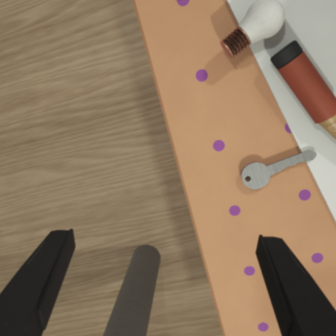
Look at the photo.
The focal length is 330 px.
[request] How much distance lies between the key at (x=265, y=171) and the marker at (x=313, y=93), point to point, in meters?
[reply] It comes to 0.060 meters.
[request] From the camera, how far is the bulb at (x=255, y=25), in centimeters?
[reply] 20.0 centimeters, roughly.
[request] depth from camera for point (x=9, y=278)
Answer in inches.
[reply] It's roughly 43.3 inches from the lens.
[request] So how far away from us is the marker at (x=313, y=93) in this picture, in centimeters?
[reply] Somewhere near 20.8 centimeters.
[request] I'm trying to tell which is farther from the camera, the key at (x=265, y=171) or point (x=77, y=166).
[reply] Probably point (x=77, y=166).
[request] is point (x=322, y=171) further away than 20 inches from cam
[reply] No
